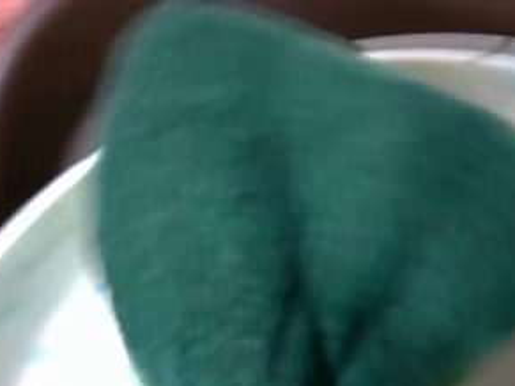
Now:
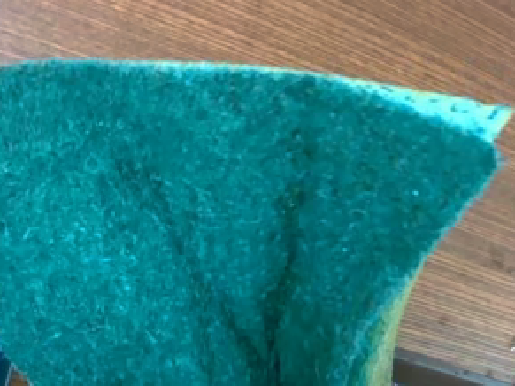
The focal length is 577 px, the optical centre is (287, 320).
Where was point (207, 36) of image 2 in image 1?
out of view
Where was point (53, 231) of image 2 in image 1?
moved
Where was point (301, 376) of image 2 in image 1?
moved
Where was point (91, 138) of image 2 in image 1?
moved
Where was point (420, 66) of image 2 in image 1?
out of view
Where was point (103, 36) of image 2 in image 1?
out of view
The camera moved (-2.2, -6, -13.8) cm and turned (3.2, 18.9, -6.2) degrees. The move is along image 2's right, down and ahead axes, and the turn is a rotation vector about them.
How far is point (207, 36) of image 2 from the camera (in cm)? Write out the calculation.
Same point in image 1: out of view, so can't triangulate
Depth by eye ≈ 24.9 cm
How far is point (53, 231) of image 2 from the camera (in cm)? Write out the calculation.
Same point in image 1: it moved, so can't triangulate
Depth by eye ≈ 8.9 cm
